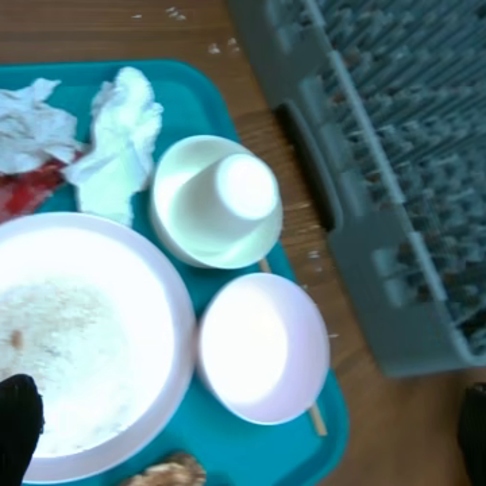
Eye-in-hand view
Q1. Give the lateral move that would center the gripper on the plate at 49,339.
a: left 14.3 cm
b: right 14.3 cm
A1. a: left 14.3 cm

Q2. Please tell me the depth of the plate at 49,339 as seen from the camera.
a: 31.1 cm
b: 12.6 cm
c: 19.8 cm
d: 8.0 cm
A2. a: 31.1 cm

